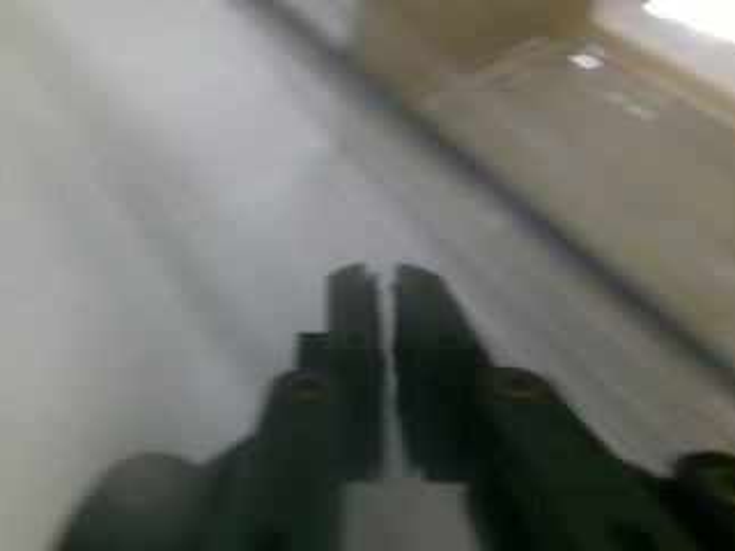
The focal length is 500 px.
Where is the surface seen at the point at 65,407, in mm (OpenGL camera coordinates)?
(-70, -31, -112)

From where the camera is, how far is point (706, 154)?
0.620ft

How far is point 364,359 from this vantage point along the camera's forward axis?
2.99 inches

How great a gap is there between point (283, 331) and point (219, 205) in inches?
1.94

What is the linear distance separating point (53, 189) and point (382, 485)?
5.30 inches

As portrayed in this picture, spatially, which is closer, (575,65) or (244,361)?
(244,361)

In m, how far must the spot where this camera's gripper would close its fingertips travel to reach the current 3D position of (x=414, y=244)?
0.04

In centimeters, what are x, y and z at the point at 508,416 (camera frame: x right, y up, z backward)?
(1.8, -1.8, -6.4)

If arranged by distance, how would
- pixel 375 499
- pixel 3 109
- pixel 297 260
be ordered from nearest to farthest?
pixel 375 499
pixel 297 260
pixel 3 109

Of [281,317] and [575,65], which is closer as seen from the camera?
[281,317]

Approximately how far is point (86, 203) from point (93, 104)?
5.1 cm

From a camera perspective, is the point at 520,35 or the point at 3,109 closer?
the point at 3,109

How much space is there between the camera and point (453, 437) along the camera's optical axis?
2.96 inches

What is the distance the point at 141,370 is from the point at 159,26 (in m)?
0.16

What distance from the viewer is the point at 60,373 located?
0.12 meters

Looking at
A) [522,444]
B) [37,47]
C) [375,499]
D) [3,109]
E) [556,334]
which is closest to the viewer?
[522,444]

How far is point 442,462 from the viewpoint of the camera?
2.99 inches

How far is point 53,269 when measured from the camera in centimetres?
13.3

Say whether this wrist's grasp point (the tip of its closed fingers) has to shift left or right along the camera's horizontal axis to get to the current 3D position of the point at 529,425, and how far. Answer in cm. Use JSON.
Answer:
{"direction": "right", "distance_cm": 1.8}

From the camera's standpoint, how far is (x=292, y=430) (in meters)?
0.06

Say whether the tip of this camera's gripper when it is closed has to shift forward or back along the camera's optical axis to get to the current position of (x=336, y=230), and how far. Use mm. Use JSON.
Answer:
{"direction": "forward", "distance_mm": 36}

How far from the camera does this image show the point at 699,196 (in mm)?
179

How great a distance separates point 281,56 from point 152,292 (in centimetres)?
11.9

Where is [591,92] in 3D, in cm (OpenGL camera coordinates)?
(9.0, 7.4, -20.7)

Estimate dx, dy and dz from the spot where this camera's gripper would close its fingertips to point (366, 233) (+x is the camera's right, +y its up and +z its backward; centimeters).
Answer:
(-0.2, 1.9, -3.6)

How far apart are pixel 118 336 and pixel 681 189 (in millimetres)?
187

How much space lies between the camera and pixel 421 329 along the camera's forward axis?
0.260ft
